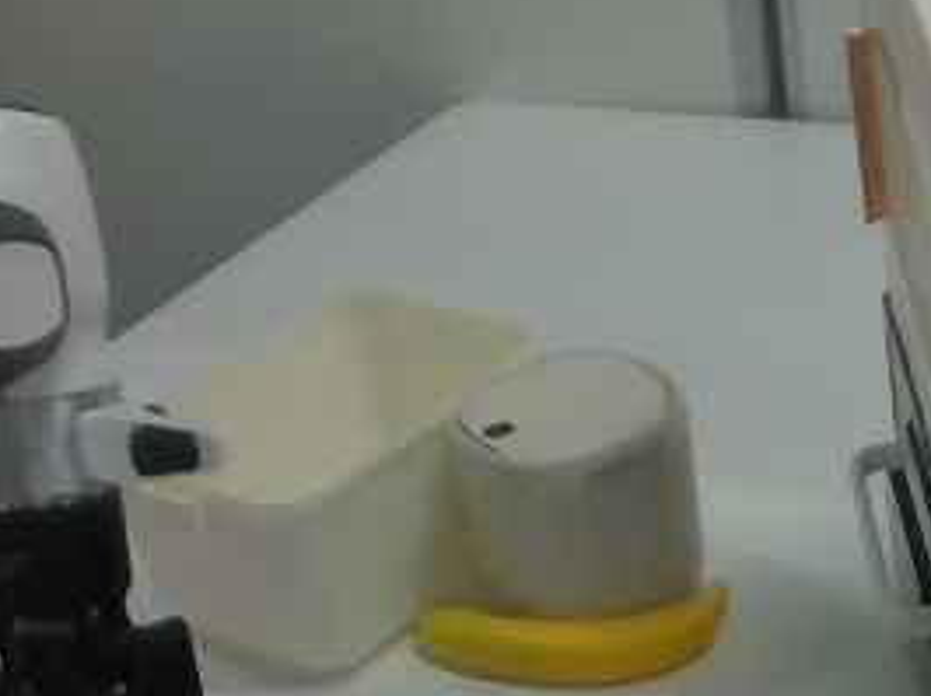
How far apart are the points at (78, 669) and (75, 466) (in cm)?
10.2
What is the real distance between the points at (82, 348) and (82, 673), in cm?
15.7
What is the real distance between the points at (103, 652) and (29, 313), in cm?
17.9
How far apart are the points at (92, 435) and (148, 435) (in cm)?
2.6
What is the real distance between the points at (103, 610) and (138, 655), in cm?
3.2
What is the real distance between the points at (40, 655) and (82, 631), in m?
0.033
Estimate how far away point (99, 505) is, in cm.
102.9
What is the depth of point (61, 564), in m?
1.007
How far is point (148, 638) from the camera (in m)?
1.009
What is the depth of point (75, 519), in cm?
100.8
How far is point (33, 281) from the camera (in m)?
0.932
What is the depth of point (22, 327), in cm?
92.6
